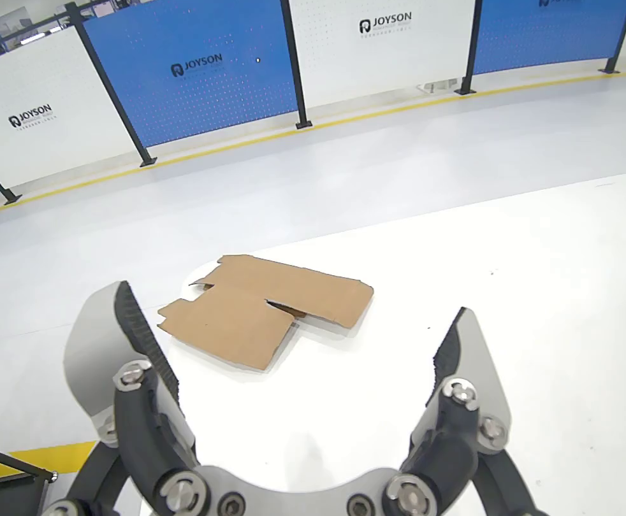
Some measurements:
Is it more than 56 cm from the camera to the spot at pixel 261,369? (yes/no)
No.
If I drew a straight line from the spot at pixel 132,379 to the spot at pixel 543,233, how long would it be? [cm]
Looks like 46.9 cm.
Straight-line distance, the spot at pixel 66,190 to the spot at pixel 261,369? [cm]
300.6 cm or so.
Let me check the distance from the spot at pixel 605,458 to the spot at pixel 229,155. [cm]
Close to 252.3 cm.
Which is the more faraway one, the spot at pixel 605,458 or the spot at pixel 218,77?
The spot at pixel 218,77.
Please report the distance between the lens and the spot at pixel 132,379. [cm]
7.8 cm, roughly.
